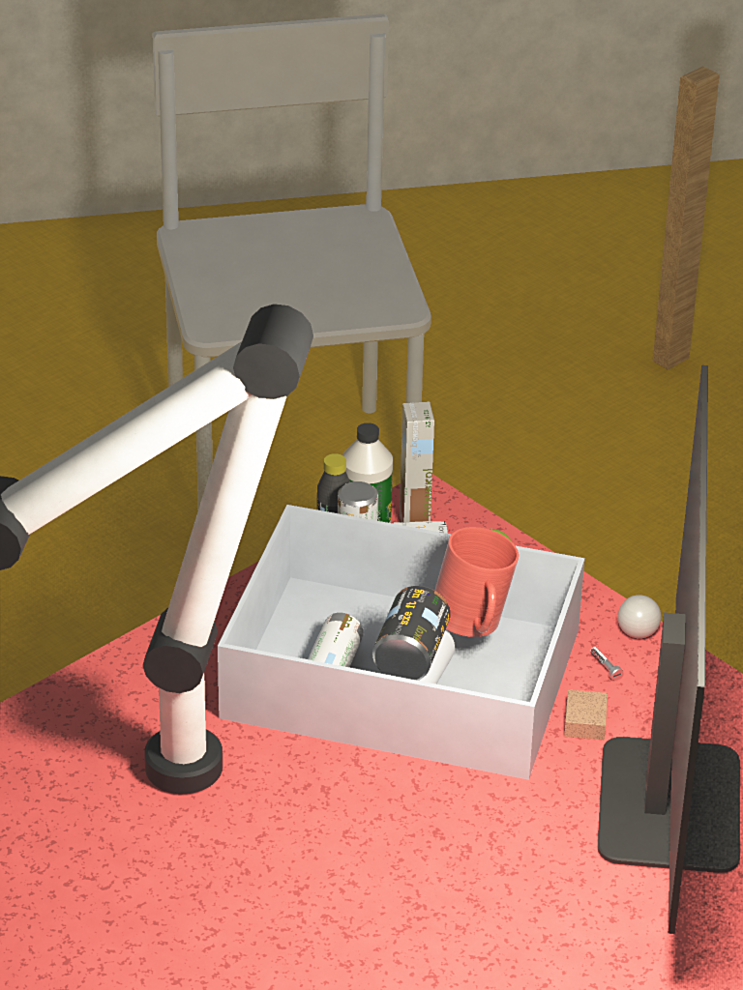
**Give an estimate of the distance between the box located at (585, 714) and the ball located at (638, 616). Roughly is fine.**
About 0.2 m apart.

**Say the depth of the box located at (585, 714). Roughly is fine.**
That's 3.4 m.

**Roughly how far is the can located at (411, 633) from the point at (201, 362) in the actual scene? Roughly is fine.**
Just about 1.5 m.

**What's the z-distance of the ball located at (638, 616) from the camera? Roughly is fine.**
It's roughly 3.6 m from the lens.

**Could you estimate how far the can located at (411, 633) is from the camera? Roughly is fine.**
Close to 3.4 m.

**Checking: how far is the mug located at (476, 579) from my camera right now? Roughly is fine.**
About 3.4 m from the camera.

